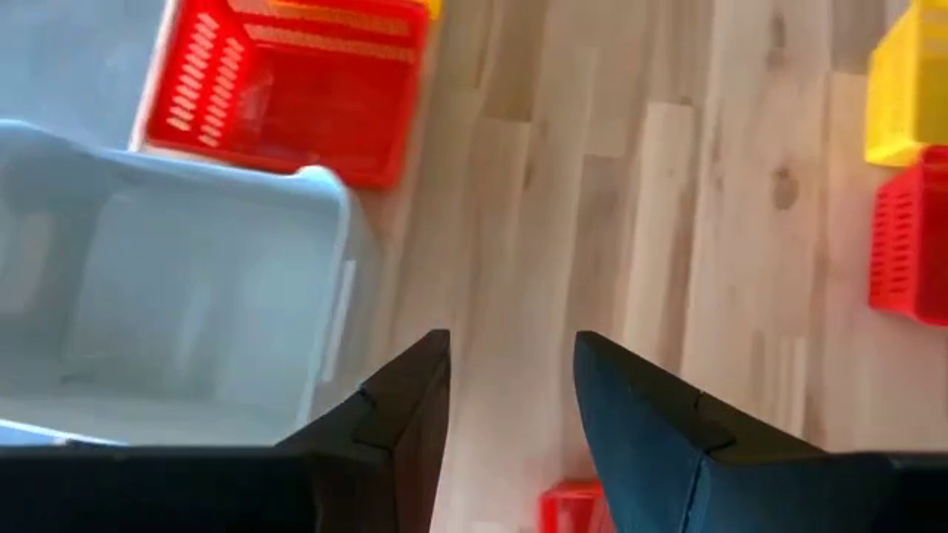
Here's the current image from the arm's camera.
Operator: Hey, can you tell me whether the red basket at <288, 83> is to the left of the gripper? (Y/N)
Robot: Y
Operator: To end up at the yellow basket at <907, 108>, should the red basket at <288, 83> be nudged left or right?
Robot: Right
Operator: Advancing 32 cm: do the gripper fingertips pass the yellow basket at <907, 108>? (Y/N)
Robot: Y
